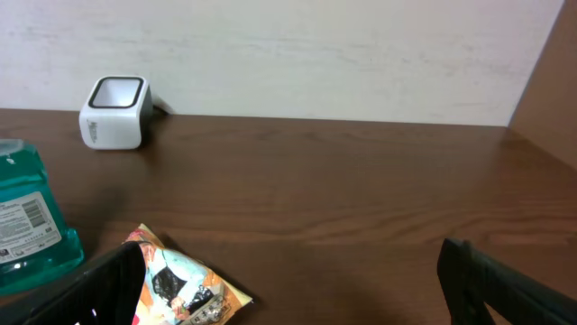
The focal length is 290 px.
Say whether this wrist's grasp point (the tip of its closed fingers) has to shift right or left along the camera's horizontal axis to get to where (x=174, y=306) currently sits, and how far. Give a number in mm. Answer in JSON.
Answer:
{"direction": "left", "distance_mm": 80}

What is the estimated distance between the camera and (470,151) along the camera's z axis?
0.54 meters

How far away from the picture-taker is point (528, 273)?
0.30 m

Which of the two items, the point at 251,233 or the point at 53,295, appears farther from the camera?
the point at 251,233

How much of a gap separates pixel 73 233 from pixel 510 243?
46.7 cm

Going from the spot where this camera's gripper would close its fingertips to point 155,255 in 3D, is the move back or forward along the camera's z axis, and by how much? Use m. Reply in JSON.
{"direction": "forward", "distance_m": 0.134}

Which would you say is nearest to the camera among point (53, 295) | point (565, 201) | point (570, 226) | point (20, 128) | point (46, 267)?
point (53, 295)

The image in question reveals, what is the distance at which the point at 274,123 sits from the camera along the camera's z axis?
0.59m

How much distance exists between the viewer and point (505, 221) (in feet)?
1.22

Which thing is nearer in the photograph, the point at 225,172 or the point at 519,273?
the point at 519,273

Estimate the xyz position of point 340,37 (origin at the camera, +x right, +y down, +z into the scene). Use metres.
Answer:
(0.101, -0.229, 0.541)

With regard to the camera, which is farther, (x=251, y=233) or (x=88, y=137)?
(x=88, y=137)

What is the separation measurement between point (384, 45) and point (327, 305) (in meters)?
0.48

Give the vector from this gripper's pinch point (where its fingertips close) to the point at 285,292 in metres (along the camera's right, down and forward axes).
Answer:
(0.000, 0.085, 0.174)

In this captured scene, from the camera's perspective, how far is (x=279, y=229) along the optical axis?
0.34 metres

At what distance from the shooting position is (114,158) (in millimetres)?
445

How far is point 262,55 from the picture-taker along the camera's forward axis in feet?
1.81

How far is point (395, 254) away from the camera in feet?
1.03

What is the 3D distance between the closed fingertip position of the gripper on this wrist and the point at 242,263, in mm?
214

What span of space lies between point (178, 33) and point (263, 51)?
15.5cm

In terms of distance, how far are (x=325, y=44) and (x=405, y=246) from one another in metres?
0.39

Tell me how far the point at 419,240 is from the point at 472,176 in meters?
0.20

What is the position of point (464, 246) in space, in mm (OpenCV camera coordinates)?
(52, 25, 84)

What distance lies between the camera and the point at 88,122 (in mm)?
438

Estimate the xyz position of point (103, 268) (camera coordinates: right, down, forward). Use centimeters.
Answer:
(-4.8, 2.8, 7.7)

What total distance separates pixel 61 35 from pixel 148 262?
514 mm

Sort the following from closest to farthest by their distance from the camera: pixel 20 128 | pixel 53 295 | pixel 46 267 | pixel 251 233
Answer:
pixel 53 295
pixel 46 267
pixel 251 233
pixel 20 128
